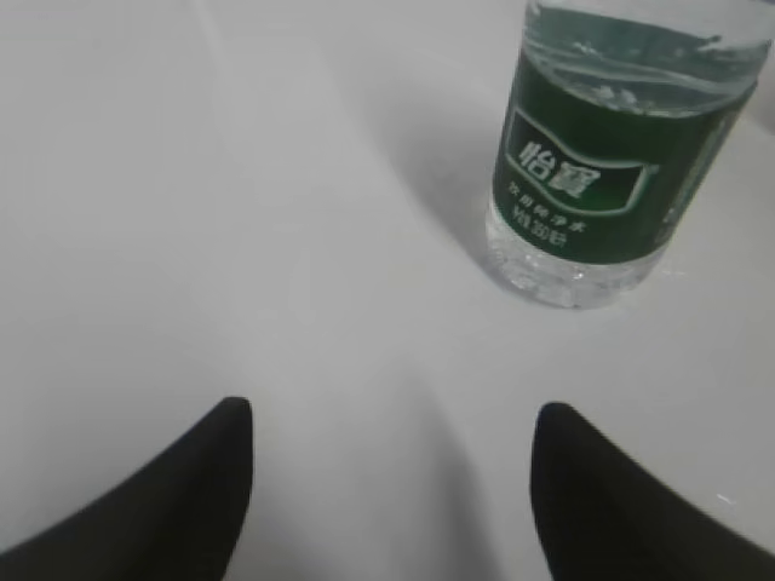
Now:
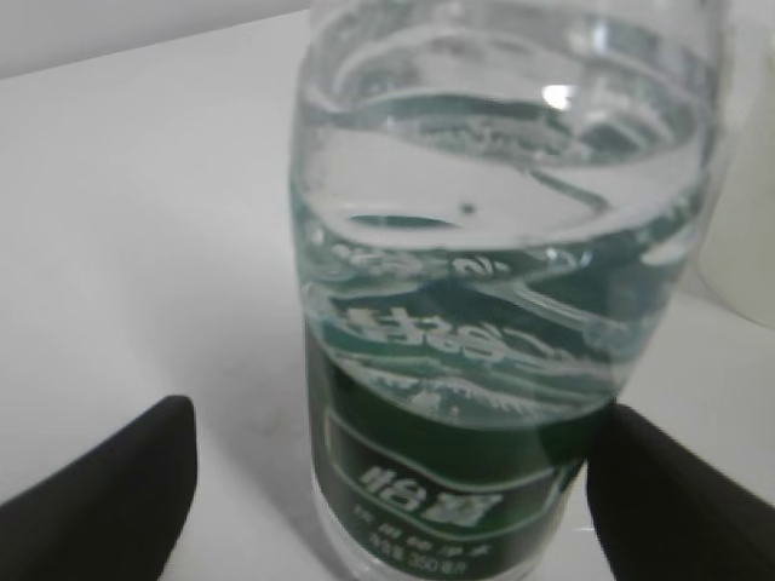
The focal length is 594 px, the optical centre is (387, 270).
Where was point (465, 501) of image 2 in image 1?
[576, 171]
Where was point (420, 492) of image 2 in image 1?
[552, 161]
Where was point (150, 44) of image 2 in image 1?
out of view
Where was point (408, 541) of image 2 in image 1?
[535, 209]
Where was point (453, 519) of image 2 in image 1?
[565, 188]
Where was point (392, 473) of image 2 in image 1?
[539, 146]
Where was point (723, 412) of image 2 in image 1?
out of view
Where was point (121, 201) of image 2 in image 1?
[340, 33]
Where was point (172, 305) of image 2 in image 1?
[376, 103]
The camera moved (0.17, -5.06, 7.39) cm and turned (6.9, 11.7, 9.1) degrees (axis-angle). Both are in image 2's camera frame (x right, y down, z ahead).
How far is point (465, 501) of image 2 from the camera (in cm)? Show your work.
Same point in image 1: (576, 171)
Lens distortion: small
With the camera's turn undone = (576, 171) rotated by (-6.9, -11.7, -9.1) degrees = (436, 228)
Disparity in y = 228 - 501 = -273 px
Pixels from centre = 228 - 270 = -42 px
Depth = (focal length × move down - pixels from centre × move ahead) / disparity = (594 × (-5.06) - (-42) × 7.39) / (-273) = (-3005.64 - (-310.38)) / (-273) = -2695.26 / (-273) = 9.9 cm
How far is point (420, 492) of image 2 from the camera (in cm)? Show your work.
Same point in image 1: (552, 161)
Lens distortion: small
With the camera's turn undone = (552, 161) rotated by (-6.9, -11.7, -9.1) degrees = (413, 222)
Disparity in y = 222 - 492 = -270 px
Pixels from centre = 222 - 270 = -48 px
Depth = (focal length × move down - pixels from centre × move ahead) / disparity = (594 × (-5.06) - (-48) × 7.39) / (-270) = (-3005.64 - (-354.72)) / (-270) = -2650.92 / (-270) = 9.8 cm
